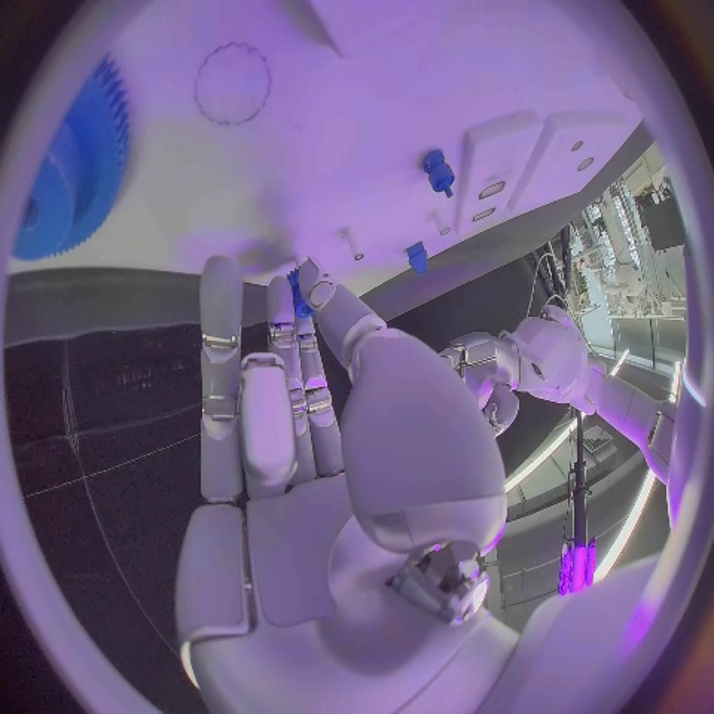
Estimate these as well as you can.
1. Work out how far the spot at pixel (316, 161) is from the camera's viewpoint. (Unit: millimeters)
It's about 72 mm away.
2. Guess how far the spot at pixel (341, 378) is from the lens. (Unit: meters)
Looks like 0.817 m.
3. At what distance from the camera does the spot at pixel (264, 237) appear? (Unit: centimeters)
Depth: 10.2 cm.
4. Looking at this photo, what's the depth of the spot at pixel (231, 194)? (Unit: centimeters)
The camera is 6.7 cm from the spot at pixel (231, 194).
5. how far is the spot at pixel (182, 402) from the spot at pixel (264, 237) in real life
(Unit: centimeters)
Estimated: 52.5 cm.
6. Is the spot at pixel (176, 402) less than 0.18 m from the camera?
No.
